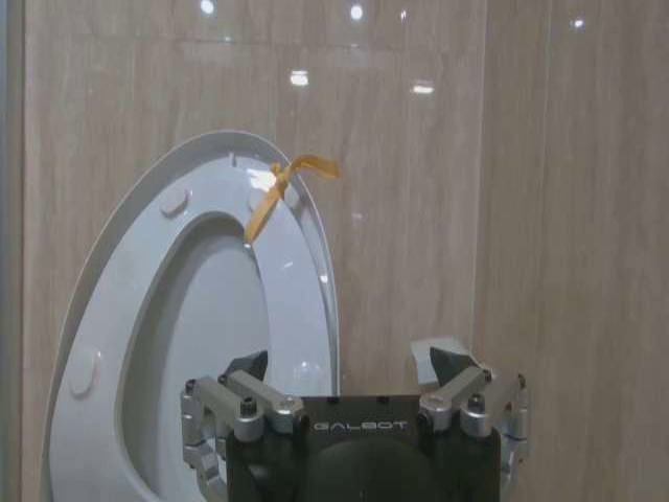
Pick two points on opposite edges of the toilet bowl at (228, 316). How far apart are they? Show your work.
True size ≈ 37.4 cm
Opposite edges: (67, 316), (337, 316)
Size in pixels = 337 − 67 = 270 px
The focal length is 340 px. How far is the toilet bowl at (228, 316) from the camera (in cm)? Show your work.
Distance = focal length × true size ÷ size in pixels = 340 × 37.4 ÷ 270 = 47.1 cm
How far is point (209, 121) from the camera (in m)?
0.781
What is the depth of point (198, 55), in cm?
78.3
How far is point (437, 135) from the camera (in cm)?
74.3
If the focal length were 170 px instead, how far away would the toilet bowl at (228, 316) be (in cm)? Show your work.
Distance = focal length × true size ÷ size in pixels = 170 × 37.4 ÷ 270 = 23.5 cm
